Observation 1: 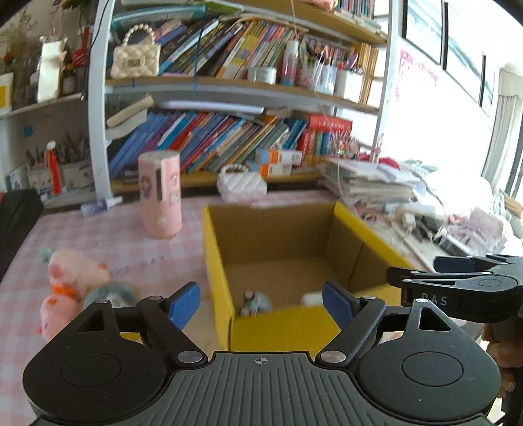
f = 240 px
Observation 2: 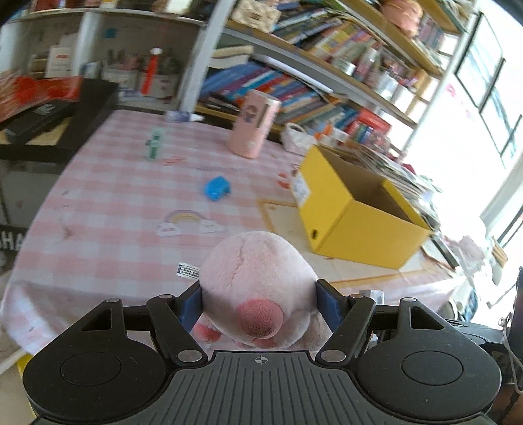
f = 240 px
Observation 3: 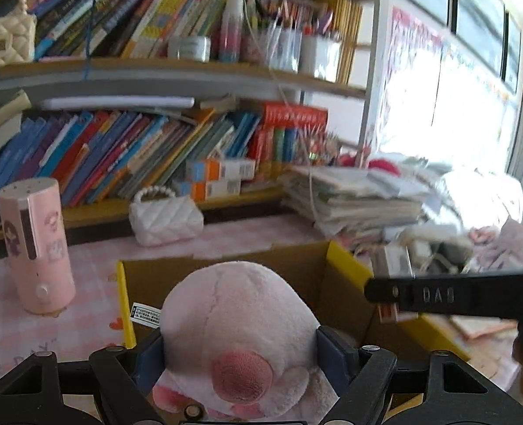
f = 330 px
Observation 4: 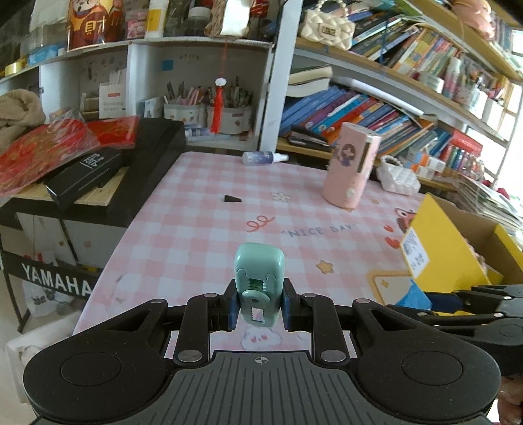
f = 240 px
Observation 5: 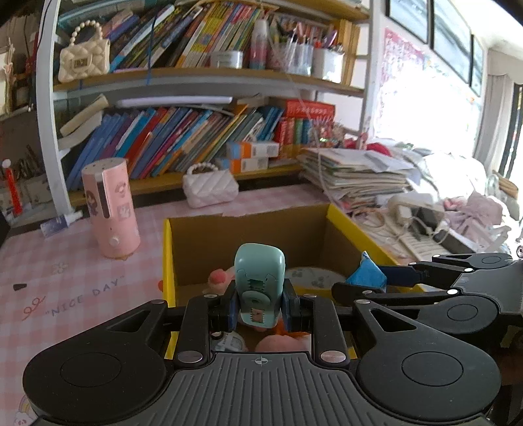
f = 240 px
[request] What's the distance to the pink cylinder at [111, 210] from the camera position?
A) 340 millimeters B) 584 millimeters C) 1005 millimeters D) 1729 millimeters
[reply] A
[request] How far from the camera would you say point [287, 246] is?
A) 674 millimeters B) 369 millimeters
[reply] B
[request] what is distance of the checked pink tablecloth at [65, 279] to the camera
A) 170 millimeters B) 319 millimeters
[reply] B
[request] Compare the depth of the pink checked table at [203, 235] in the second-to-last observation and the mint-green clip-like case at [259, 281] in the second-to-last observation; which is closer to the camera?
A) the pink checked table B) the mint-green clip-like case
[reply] B
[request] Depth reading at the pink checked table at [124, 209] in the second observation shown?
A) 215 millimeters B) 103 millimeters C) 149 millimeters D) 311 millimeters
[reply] D
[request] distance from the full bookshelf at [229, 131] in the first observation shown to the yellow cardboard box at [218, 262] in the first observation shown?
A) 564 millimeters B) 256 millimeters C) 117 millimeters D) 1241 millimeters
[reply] A
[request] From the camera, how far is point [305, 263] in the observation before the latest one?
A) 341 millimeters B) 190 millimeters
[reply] A
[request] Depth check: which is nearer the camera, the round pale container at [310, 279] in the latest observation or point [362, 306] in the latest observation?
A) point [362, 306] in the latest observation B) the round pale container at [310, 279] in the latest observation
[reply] A
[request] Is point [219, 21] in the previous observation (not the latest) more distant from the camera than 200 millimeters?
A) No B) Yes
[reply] B
